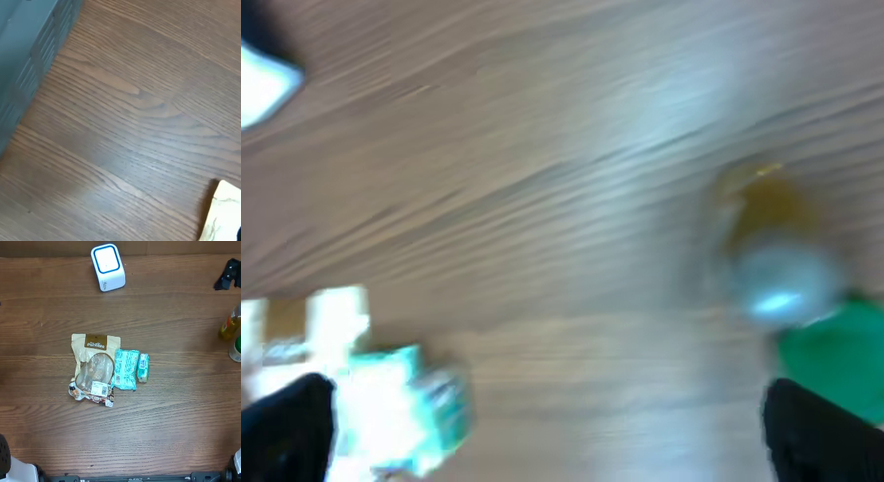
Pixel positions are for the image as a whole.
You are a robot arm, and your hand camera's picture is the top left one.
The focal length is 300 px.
Distance of the surface at (236, 1) from the lens, in centimeters? Just the number. 45.8
What's the camera depth reading for the surface at (75, 65), in centimeters? Just the number. 41.3
Please tell me the depth of the surface at (173, 215) as seen from the camera. Report lengths in centimeters. Just the number. 41.3
distance the surface at (177, 202) and the surface at (236, 1)
Report lengths in centimeters. Just the number. 31.1
